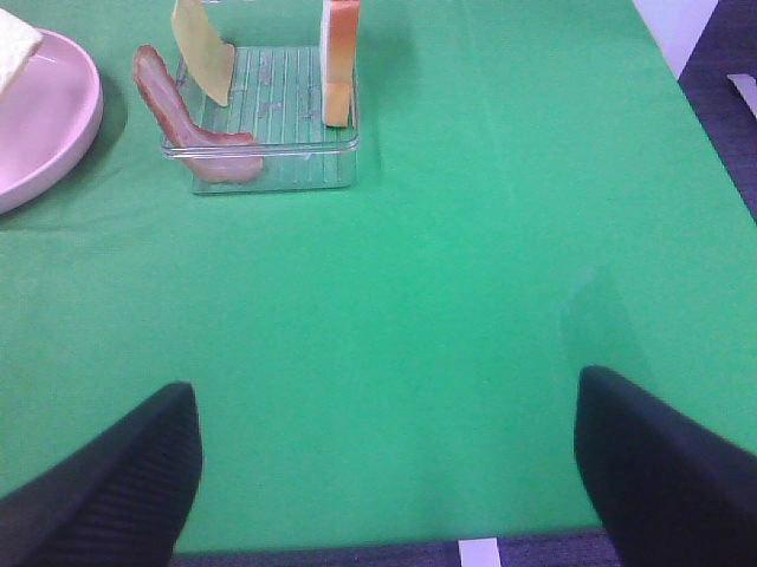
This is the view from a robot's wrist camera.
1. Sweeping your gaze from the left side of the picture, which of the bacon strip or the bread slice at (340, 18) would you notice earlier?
The bacon strip
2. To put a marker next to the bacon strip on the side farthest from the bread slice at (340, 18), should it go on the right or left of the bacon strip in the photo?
Left
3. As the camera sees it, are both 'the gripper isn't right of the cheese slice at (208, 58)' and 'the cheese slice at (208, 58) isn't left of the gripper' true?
No
